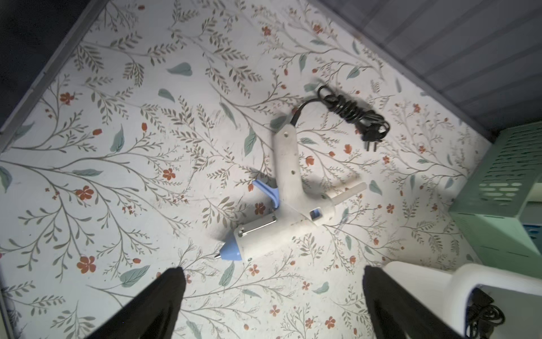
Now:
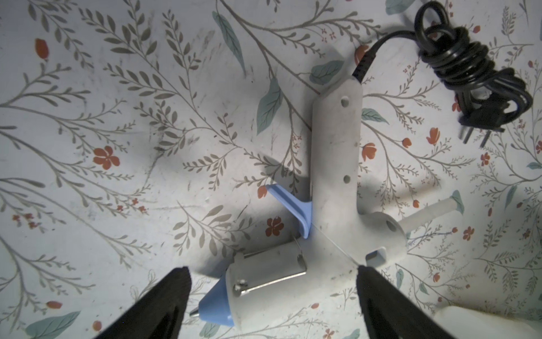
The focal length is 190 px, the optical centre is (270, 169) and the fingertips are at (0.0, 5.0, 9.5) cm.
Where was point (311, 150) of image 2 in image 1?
[275, 162]
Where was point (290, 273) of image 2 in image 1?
[268, 223]
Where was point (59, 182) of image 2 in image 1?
[145, 188]
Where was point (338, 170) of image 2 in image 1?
[288, 168]
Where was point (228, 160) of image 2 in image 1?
[230, 171]
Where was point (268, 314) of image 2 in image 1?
[259, 245]
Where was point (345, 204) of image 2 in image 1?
[294, 185]
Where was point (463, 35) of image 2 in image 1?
[341, 98]
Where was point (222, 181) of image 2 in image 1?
[228, 183]
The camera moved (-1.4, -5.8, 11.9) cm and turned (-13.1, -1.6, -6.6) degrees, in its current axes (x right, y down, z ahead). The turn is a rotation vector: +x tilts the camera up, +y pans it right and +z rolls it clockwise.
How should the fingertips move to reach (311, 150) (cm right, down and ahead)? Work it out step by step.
In image 1: (275, 162)
Lens distortion: small
Corrected for the turn = (275, 162) rotated by (13.1, 1.6, 6.6) degrees = (284, 118)
Parallax in y = 118 - 150 = -32 px
Pixels from centre = 118 - 169 = -51 px
Depth = (focal length · move down - pixels from centre · move ahead) / parallax = (190 · (-5.8) - (-51) · 11.9) / (-32) = (-1102 - (-606.9)) / (-32) = -495.1 / (-32) = 15.5 cm
Right of the camera = (x - centre x) · depth / focal length = (311 - 270) · 15.5 / 190 = 3.3 cm
Down from the camera = (y - centre y) · depth / focal length = (150 - 169) · 15.5 / 190 = -1.6 cm
Offset = (right, down, depth) - fingertips = (3.3, -1.6, 15.5) - (0.0, 5.0, 9.5) = (3.3, -6.6, 6.0) cm
If I closed now, would that point be between the fingertips? no
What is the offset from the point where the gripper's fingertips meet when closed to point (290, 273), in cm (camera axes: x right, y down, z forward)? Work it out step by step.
In image 1: (268, 223)
Lens distortion: small
Corrected for the turn = (268, 223) rotated by (13.1, 1.6, 6.6) degrees = (270, 178)
Parallax in y = 178 - 273 = -95 px
Pixels from centre = 178 - 169 = 9 px
Depth = (focal length · move down - pixels from centre · move ahead) / parallax = (190 · (-5.8) - 9 · 11.9) / (-95) = (-1102 - 107.1) / (-95) = -1209.1 / (-95) = 12.7 cm
Right of the camera ≈ 1.3 cm
Down from the camera ≈ 6.5 cm
Offset = (right, down, depth) - fingertips = (1.3, 6.5, 12.7) - (0.0, 5.0, 9.5) = (1.3, 1.5, 3.2) cm
If I closed now, would that point be between the fingertips? no
